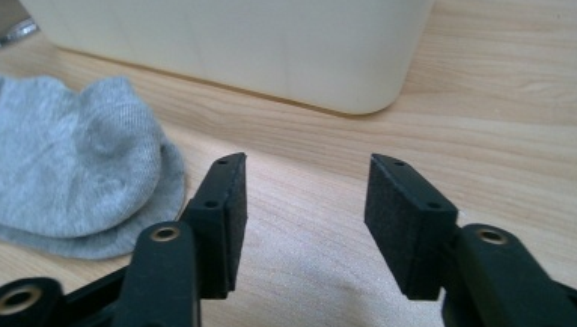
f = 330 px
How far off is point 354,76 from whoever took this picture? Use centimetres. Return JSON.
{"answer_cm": 15.9}
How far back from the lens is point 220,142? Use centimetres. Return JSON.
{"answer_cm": 17.6}
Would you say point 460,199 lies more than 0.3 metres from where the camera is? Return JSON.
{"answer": false}
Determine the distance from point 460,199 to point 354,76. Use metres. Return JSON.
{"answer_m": 0.074}
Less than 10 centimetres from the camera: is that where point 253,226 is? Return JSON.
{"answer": false}
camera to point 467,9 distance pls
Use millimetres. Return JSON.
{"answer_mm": 262}
